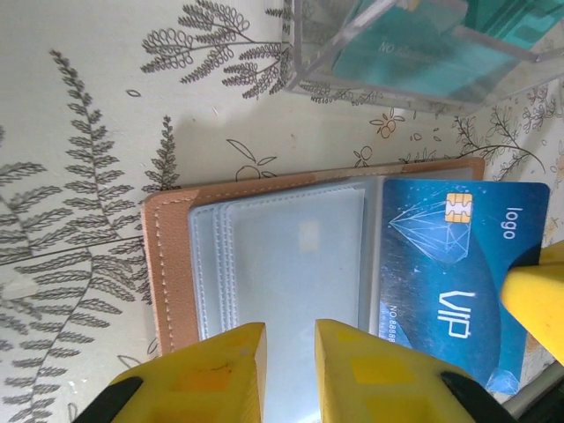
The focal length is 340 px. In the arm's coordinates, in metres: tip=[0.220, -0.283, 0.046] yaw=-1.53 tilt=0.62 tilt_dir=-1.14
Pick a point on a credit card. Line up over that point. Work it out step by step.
Credit card: pixel (458, 264)
Spot straight below the gripper: (246, 298)
Offset right in the image ~ 0.074 m
Offset up in the image ~ 0.005 m
Image right, in the arm's axes = (cos(yaw), sin(yaw)) = (cos(-1.53), sin(-1.53)) = (0.041, -0.999)
Image up, in the arm's axes = (-sin(yaw), cos(yaw)) = (0.999, 0.041)
Move = offset right * image right + offset up * image up = 0.074 * (0.041, -0.999) + 0.005 * (0.999, 0.041) = (0.008, -0.074) m
New position = tip + move = (0.220, -0.283) + (0.008, -0.074) = (0.228, -0.357) m
Length of the move = sqrt(0.008**2 + (-0.074)**2) = 0.074 m
Lined up already (within 0.02 m)? 0.074 >= 0.02, so no
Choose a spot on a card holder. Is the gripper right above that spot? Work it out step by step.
Card holder: pixel (172, 264)
Spot straight below the gripper: (246, 298)
Offset right in the image ~ -0.022 m
Offset up in the image ~ 0.016 m
Image right, in the arm's axes = (cos(yaw), sin(yaw)) = (cos(-1.53), sin(-1.53)) = (0.041, -0.999)
Image up, in the arm's axes = (-sin(yaw), cos(yaw)) = (0.999, 0.041)
Move = offset right * image right + offset up * image up = -0.022 * (0.041, -0.999) + 0.016 * (0.999, 0.041) = (0.015, 0.023) m
New position = tip + move = (0.220, -0.283) + (0.015, 0.023) = (0.235, -0.260) m
Length of the move = sqrt(0.015**2 + 0.023**2) = 0.027 m
Lined up (within 0.02 m)? 0.027 >= 0.02, so no
